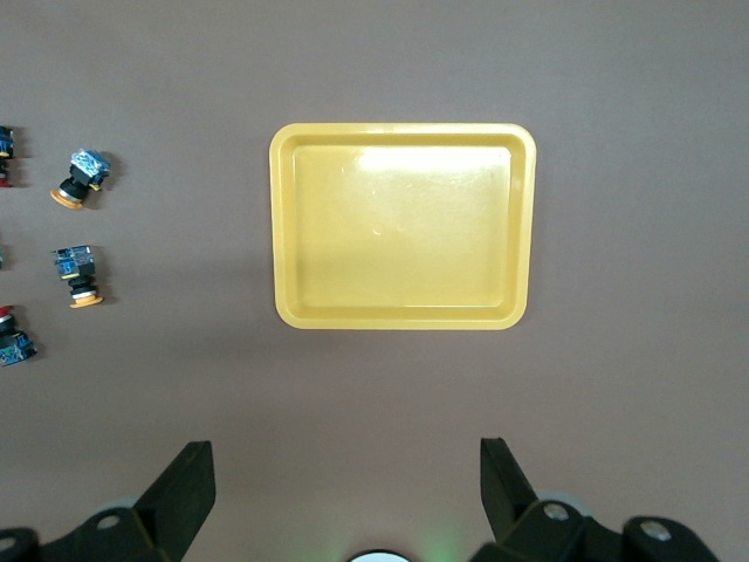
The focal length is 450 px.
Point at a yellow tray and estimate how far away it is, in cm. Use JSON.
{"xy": [282, 234], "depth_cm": 58.6}
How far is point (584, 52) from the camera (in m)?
0.56
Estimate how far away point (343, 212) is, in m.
0.60
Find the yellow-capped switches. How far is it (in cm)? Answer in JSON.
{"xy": [77, 273], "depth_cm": 59.0}
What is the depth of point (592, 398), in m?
0.64
